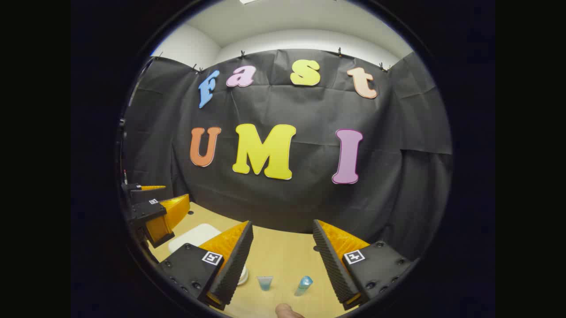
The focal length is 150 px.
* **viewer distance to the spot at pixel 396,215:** 66cm
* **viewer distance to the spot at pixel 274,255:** 57cm
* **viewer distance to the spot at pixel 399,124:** 61cm
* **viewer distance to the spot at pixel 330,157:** 67cm
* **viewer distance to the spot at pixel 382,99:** 60cm
